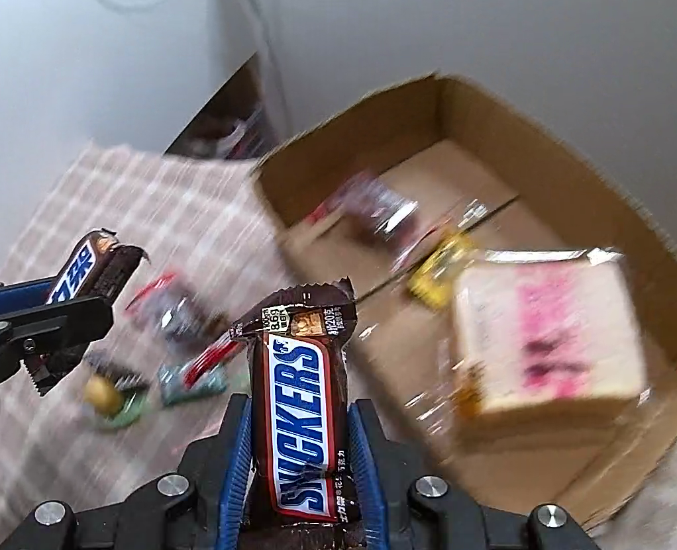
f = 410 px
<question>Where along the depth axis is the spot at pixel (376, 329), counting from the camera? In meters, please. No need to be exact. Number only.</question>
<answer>0.24</answer>
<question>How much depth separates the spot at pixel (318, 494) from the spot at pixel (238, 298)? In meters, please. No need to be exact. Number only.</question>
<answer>0.17</answer>
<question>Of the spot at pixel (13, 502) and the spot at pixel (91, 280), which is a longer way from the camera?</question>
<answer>spot at pixel (13, 502)</answer>
